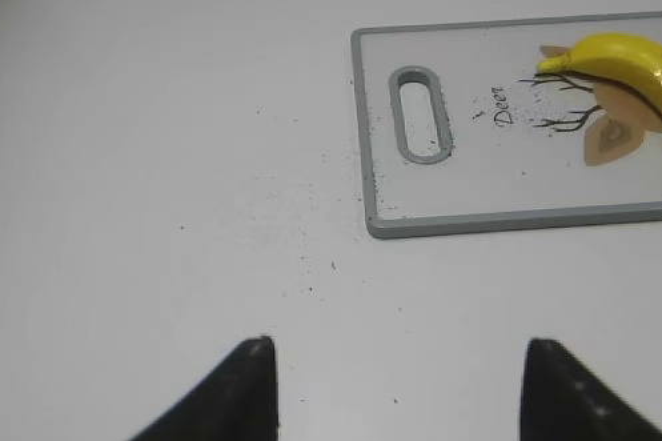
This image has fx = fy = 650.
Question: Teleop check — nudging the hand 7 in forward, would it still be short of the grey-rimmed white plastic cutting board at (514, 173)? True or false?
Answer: true

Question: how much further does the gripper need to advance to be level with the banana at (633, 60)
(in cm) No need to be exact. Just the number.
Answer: 40

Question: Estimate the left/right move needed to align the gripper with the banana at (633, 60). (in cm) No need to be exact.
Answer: 18 right

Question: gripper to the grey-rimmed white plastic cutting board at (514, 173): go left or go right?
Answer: right

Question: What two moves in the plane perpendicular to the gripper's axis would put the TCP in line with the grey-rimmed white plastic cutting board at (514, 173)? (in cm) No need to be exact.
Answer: 9 right, 6 down

